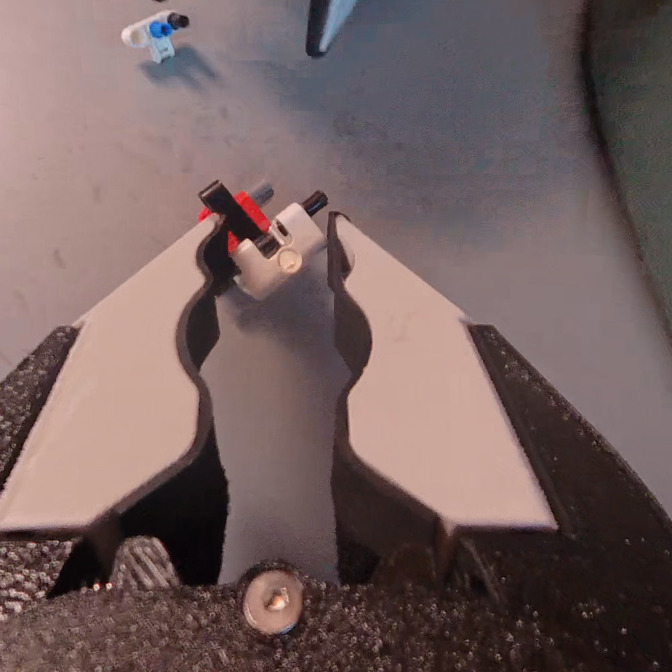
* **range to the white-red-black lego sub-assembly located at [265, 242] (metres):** 0.14
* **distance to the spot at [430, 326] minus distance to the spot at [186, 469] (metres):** 0.03
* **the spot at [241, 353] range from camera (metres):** 0.18
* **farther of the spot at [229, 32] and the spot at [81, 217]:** spot at [229, 32]
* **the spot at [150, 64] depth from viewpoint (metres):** 0.19
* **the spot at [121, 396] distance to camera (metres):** 0.08
